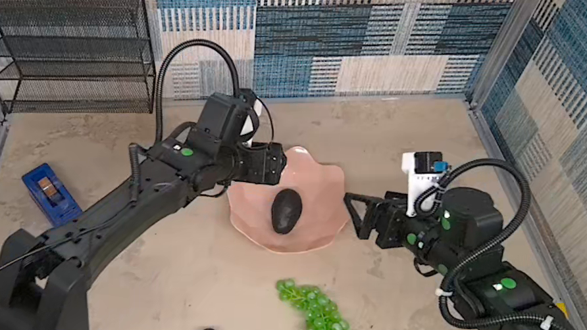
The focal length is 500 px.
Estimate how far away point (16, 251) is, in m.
0.48
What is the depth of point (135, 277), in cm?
95.2
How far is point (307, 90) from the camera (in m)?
1.26
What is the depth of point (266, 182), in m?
0.78
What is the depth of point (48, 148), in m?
1.15
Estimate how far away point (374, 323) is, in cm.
88.7
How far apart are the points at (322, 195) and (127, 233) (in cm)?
56.5
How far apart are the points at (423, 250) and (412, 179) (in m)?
0.10
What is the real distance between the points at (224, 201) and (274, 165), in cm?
24.1
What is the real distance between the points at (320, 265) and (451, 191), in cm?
38.2
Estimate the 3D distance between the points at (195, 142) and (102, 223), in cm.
19.9
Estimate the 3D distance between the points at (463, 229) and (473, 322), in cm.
10.7
